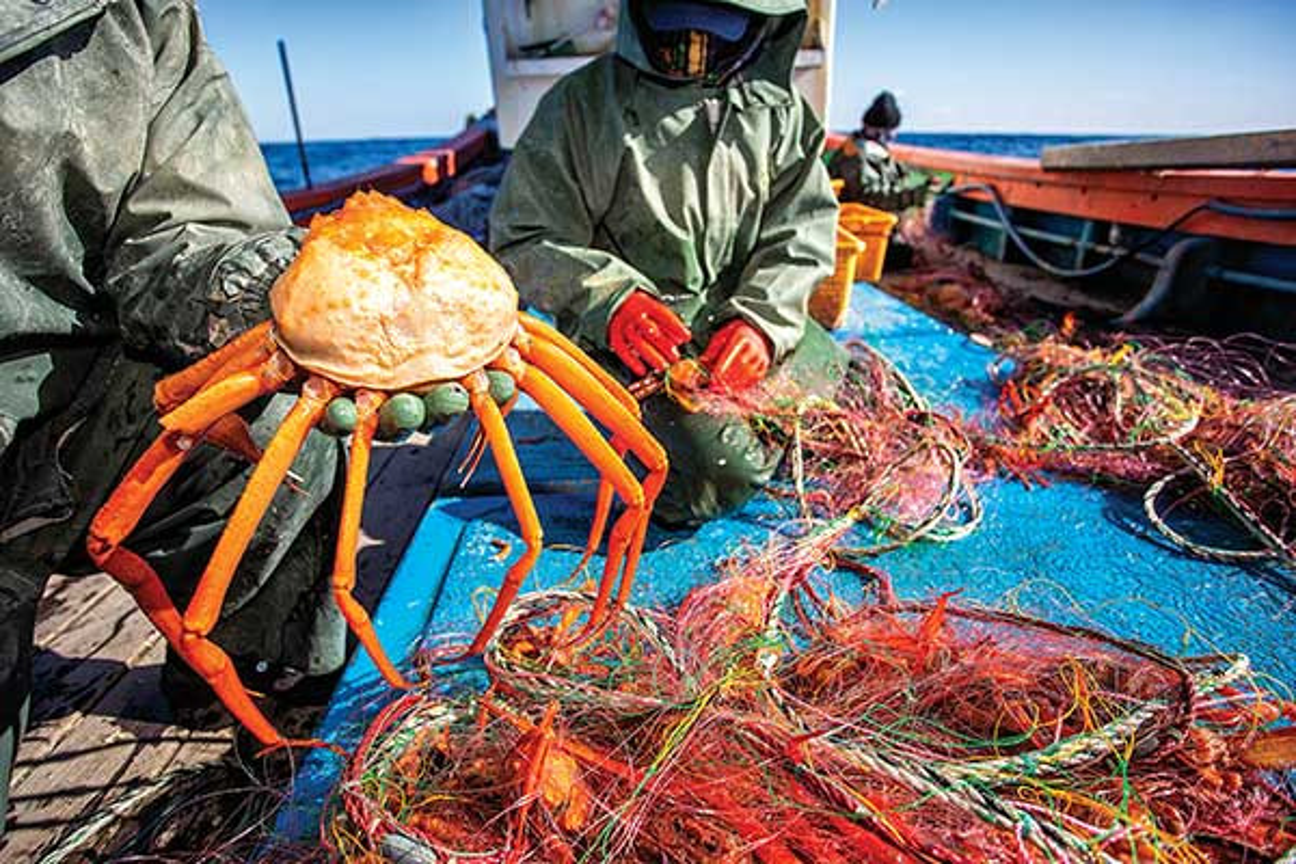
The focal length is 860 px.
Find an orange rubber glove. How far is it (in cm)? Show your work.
Location: (646, 333)
Edge pixels: (616, 309), (677, 359)
Size in the image = √((677 - 616)² + (359 - 309)²) = 79 px
Physical size ≈ 14.0 cm
Depth = focal length × physical size / size in the image = 860 × 14.0 / 79 = 152.4 cm
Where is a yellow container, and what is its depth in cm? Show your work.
Location: (839, 281)
Edge pixels: (824, 325), (854, 236)
Size in the image = √((854 - 824)² + (325 - 236)²) = 94 px
Physical size ≈ 26.1 cm
Depth = focal length × physical size / size in the image = 860 × 26.1 / 94 = 238.8 cm
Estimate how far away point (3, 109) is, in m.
1.015
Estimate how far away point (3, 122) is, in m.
1.018
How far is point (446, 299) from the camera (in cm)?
91.9
